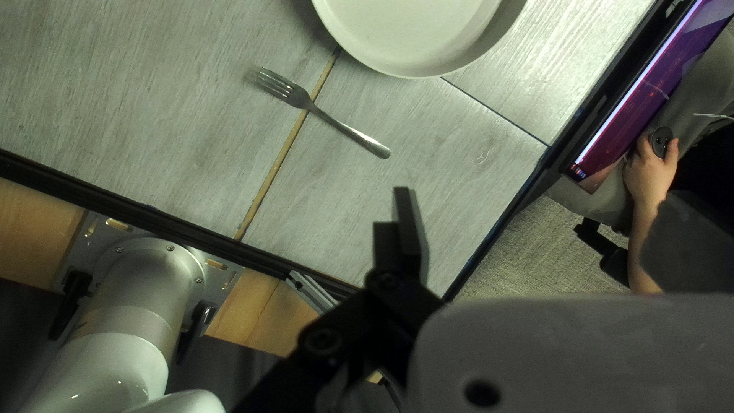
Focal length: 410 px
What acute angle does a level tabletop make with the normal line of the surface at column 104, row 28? 90 deg
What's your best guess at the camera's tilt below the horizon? 63 deg
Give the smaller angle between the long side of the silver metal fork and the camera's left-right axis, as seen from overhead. 33 deg
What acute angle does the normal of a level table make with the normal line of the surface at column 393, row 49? 3 deg
